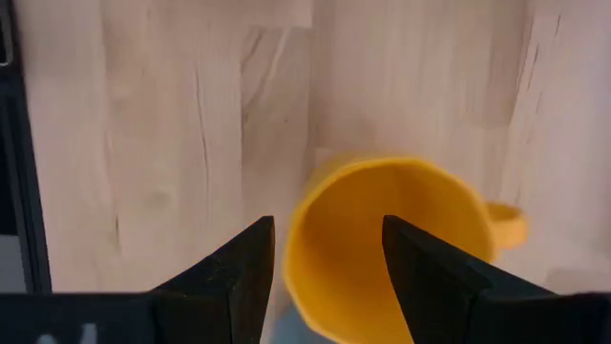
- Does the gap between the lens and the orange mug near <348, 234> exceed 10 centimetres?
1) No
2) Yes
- 2
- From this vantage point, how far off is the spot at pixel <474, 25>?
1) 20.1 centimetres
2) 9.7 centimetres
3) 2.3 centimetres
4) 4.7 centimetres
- 1
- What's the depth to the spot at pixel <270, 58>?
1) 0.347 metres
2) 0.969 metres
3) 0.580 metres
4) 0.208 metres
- 4
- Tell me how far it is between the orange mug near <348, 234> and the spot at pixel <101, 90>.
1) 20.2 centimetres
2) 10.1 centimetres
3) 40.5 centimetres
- 1
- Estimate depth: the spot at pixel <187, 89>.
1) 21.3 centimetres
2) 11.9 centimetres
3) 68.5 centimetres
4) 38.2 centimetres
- 1
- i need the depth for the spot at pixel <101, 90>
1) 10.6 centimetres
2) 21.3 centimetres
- 2
